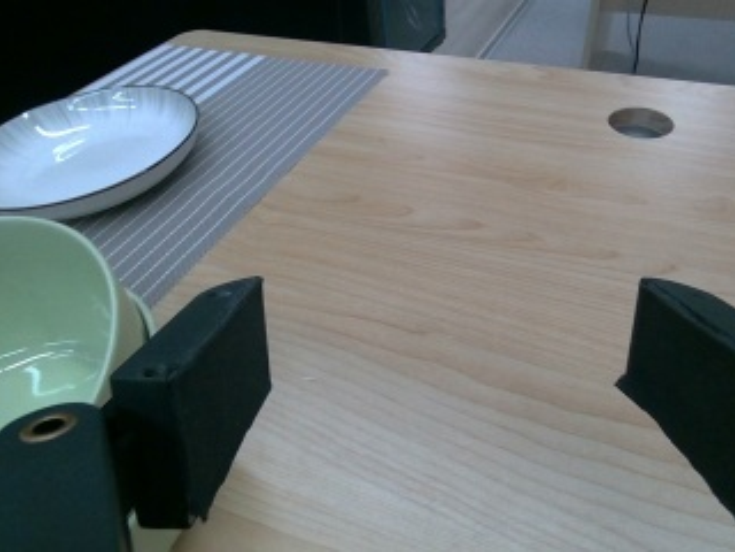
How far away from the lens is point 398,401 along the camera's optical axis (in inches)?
9.56

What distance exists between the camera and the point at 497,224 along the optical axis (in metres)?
0.321

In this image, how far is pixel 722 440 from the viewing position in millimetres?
69

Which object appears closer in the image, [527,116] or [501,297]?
[501,297]

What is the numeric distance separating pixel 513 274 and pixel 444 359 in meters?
0.072

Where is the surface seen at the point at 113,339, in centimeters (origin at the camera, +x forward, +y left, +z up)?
(13.6, 6.6, -1.7)

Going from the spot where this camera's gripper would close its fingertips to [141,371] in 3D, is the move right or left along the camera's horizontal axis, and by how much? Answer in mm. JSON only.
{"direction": "left", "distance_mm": 47}

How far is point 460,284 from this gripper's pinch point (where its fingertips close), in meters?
0.182

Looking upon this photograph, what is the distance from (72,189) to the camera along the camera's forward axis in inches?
15.96

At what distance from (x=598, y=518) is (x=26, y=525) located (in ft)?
0.672

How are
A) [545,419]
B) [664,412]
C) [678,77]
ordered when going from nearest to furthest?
[664,412] < [545,419] < [678,77]

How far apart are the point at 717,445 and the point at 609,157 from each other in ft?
1.091

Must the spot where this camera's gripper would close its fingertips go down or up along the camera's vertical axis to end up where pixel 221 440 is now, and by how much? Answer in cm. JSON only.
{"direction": "down", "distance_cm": 1.9}

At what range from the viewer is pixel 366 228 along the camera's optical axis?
0.335 m

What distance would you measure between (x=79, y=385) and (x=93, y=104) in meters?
0.356

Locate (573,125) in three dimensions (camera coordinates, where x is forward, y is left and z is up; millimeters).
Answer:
(393, -167, 122)

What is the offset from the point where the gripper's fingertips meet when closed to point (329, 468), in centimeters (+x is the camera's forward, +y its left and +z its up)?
(11.3, 3.4, -7.9)

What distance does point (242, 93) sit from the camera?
50.0cm

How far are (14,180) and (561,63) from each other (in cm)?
196.0

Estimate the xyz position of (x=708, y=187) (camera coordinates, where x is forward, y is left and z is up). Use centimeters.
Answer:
(31.9, -23.2, 6.0)

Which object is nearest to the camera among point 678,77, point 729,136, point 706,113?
point 729,136

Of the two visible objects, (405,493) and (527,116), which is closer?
(405,493)

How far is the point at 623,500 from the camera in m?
0.196

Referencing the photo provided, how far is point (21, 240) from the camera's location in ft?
0.592

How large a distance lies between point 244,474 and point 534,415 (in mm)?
135

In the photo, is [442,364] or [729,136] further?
[729,136]

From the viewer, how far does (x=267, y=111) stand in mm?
466
